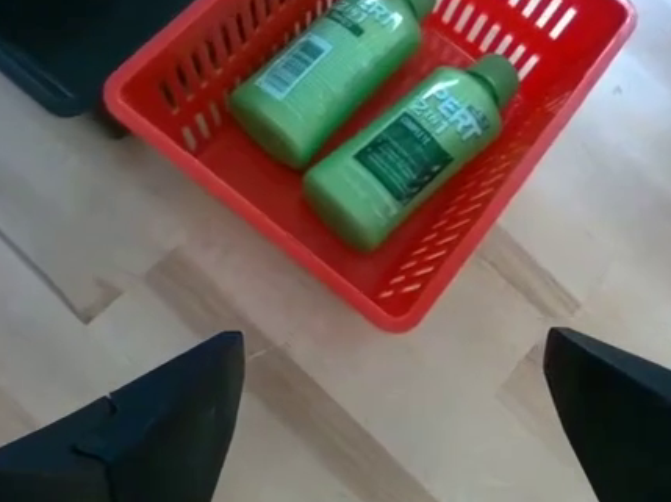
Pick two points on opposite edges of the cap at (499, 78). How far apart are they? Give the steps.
Real span ≈ 1.9 cm
Endpoints: (482, 58), (513, 93)
Apparent span = √((513 − 482)² + (93 − 58)²) = 47 px
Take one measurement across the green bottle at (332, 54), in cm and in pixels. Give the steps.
Real span ≈ 3.3 cm
Endpoints: (307, 31), (373, 93)
Apparent span = √((373 − 307)² + (93 − 31)²) = 91 px
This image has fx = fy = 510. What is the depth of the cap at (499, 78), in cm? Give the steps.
Depth = focal length × real span / apparent span = 510 × 1.9 / 47 = 20.6 cm
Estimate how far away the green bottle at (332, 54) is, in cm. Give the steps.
Depth = focal length × real span / apparent span = 510 × 3.3 / 91 = 18.5 cm
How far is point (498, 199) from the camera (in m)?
0.156
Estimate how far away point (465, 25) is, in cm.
22.4
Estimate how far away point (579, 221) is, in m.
0.227
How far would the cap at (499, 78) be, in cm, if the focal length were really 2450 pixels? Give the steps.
Depth = focal length × real span / apparent span = 2450 × 1.9 / 47 = 99.0 cm
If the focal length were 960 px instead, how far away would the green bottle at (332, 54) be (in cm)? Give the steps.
Depth = focal length × real span / apparent span = 960 × 3.3 / 91 = 34.8 cm
